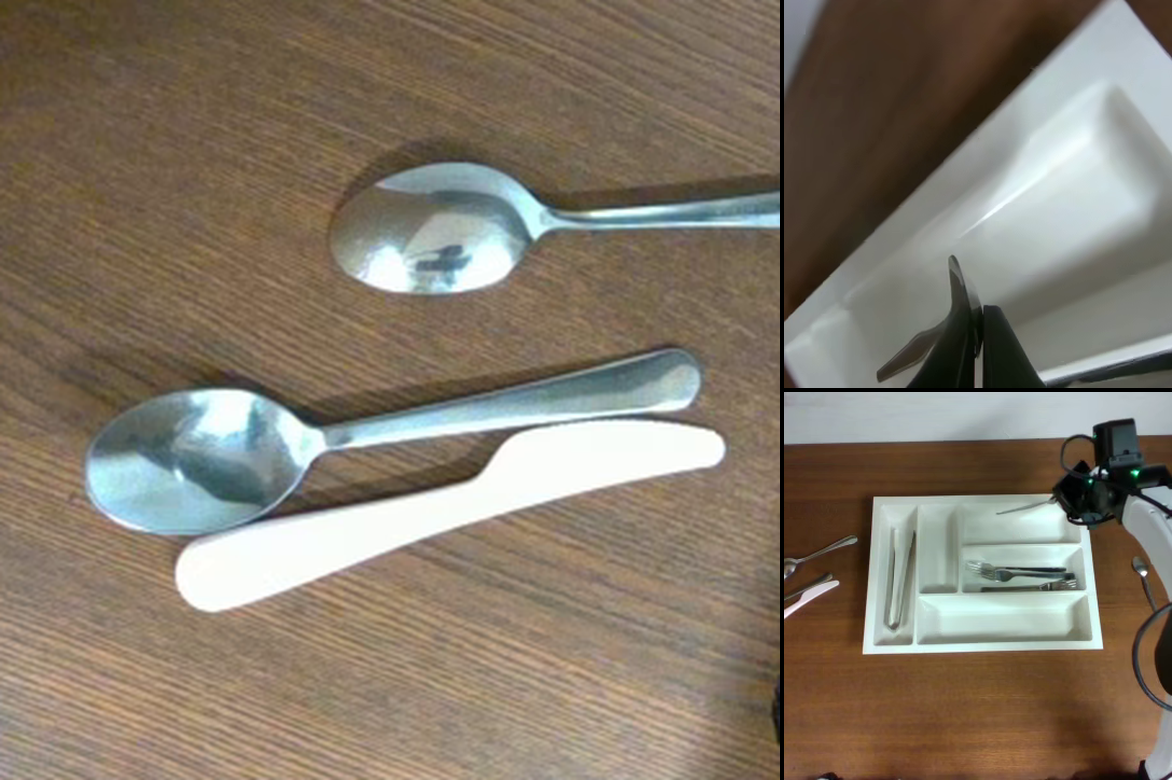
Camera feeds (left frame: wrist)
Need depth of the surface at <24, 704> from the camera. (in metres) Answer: 0.246 m from the camera.
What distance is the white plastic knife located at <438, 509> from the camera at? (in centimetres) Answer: Close to 26.0 cm.
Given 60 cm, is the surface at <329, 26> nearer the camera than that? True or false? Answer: True.
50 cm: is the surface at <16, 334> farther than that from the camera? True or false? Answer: False.
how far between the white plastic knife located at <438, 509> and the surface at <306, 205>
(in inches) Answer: 4.2 in
